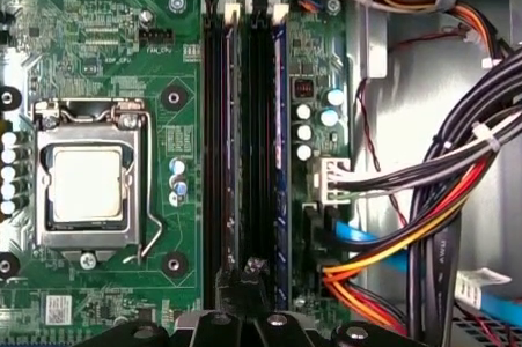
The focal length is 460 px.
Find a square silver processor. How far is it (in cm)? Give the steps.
Position in the image: (86, 192)
Endpoints: (85, 146), (85, 221)
Size in the image = 221 − 146 = 75 px
True size ≈ 3.3 cm
Depth = focal length × true size ÷ size in the image = 460 × 3.3 ÷ 75 = 20.2 cm
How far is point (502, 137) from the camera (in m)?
0.155
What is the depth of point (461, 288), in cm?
17.6
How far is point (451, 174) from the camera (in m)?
0.160
